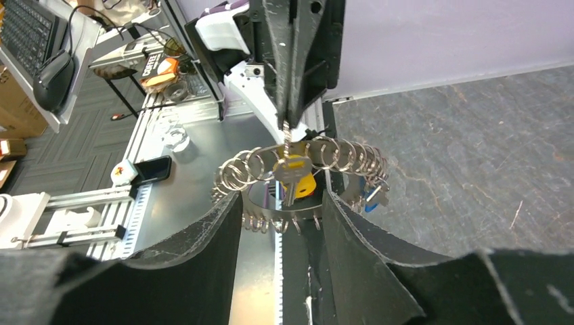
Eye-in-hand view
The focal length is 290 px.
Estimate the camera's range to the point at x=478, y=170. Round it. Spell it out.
sixty-one centimetres
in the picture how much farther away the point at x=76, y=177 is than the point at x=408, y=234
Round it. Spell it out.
one hundred forty-five centimetres
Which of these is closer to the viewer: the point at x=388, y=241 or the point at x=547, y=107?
the point at x=388, y=241
